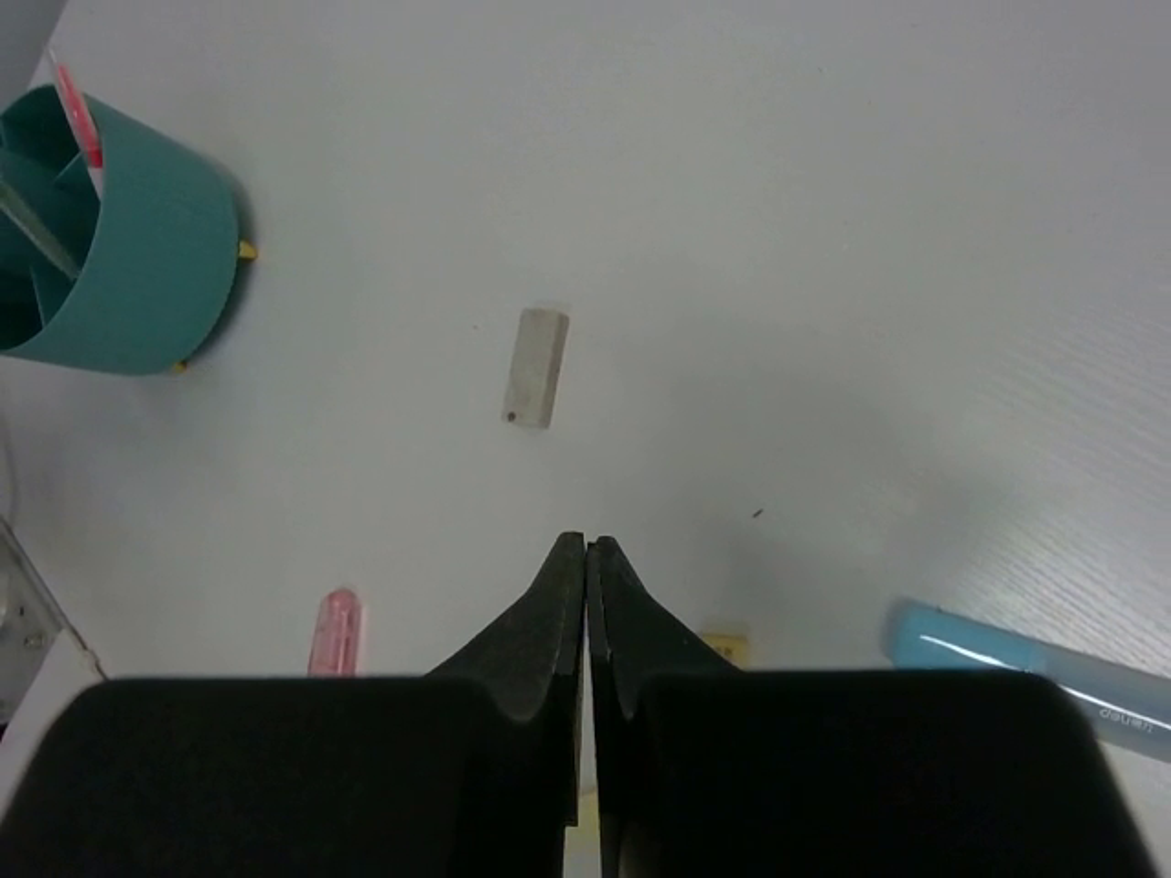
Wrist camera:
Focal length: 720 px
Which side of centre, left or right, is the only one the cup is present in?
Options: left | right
left

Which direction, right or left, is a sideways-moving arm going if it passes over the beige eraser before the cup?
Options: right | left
left

